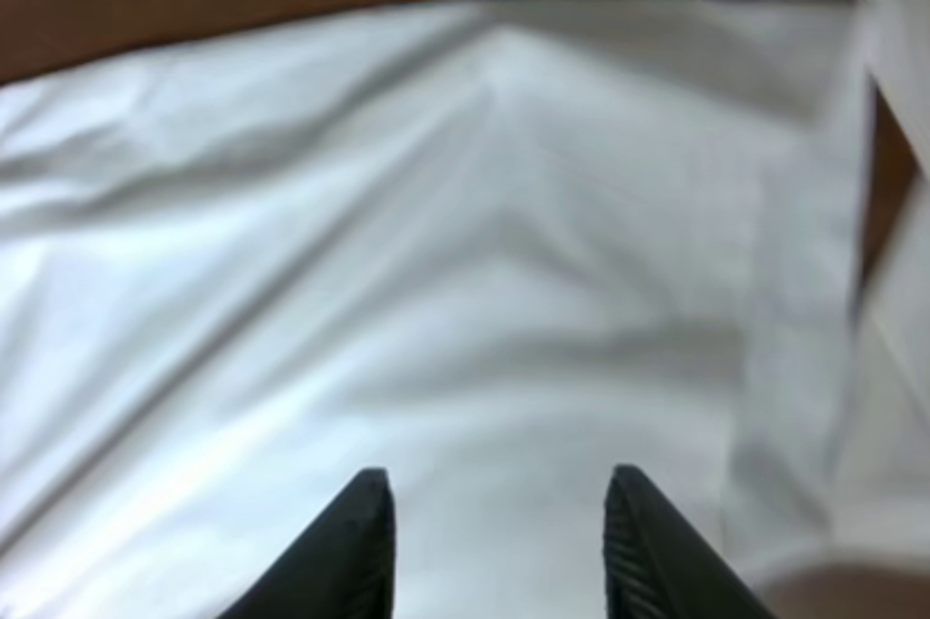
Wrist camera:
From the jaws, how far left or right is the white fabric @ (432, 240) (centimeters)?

2 centimeters to the left.

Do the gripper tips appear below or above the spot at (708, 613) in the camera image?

Above.

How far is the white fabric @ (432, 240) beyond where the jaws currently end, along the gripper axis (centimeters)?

14 centimeters.

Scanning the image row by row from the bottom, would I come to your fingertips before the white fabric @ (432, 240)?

Yes.

